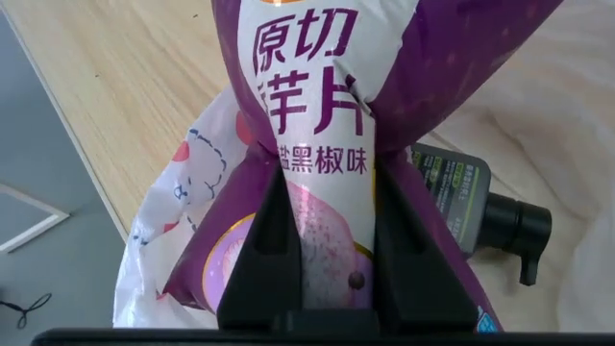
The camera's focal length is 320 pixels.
Depth of the spot at [551, 162] from the viewer in mm? about 201 millimeters
Does the spot at [360, 43] or the spot at [191, 268] sit farther from the camera? the spot at [191, 268]
What is the distance between the spot at [551, 162] and the spot at [360, 43], measured point to point in mm? about 188 millimeters
I'm trying to tell which is farther from the camera, the spot at [506, 128] or the spot at [270, 109]. the spot at [506, 128]
Please compute the straight-line distance between the spot at [270, 207] and the spot at [457, 303]. Use mm. about 51 millimeters
how far is it the spot at [270, 109] to the spot at [506, 128]
Use mm. about 202 millimeters
Range to the spot at [457, 303] in mm? about 65 millimeters
What depth does the camera see the spot at [270, 207] at in mm? about 90 millimeters
